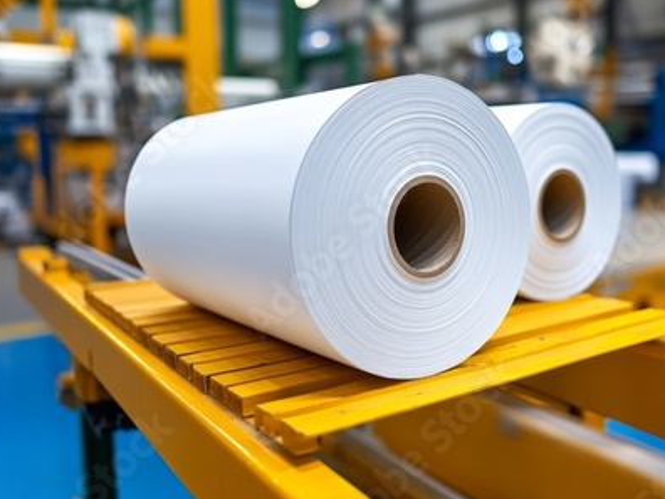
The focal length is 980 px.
**Question:** The large paper roll near <341, 220> — how wide is it in reality, in inches? Digits only.
**Answer:** 9.5

**Question:** The cardboard core near <425, 227> — how wide is it in reality, in inches? Digits only.
**Answer:** 3.7

